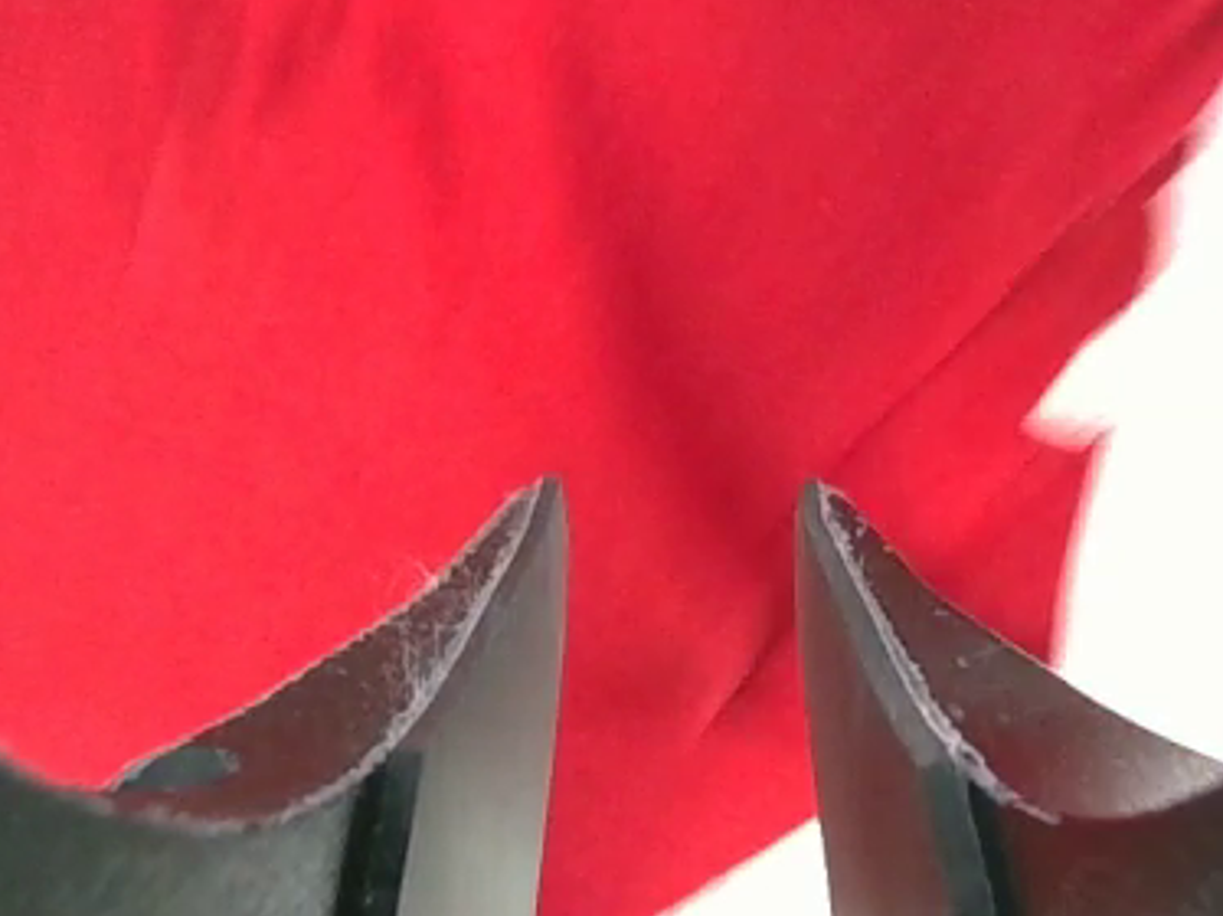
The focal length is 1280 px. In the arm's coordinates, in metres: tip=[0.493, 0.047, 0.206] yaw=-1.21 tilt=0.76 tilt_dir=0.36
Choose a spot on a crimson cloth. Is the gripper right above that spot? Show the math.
Crimson cloth: at (312, 53)
Going straight down, the gripper lands at: (681, 347)
Error right in the picture ≈ -0.093 m
Error up in the picture ≈ 0.076 m
Picture right, in the arm's axes = (cos(yaw), sin(yaw)) = (cos(-1.21), sin(-1.21)) = (0.353, -0.936)
Picture up, in the arm's axes = (-sin(yaw), cos(yaw)) = (0.936, 0.353)
Move = error right * picture right + error up * picture up = -0.093 * (0.353, -0.936) + 0.076 * (0.936, 0.353) = (0.038, 0.114) m
New position = tip + move = (0.493, 0.047) + (0.038, 0.114) = (0.531, 0.161) m
Length of the move = sqrt(0.038^2 + 0.114^2) = 0.120 m
Lined up (within 0.02 m)? 0.120 >= 0.02, so no
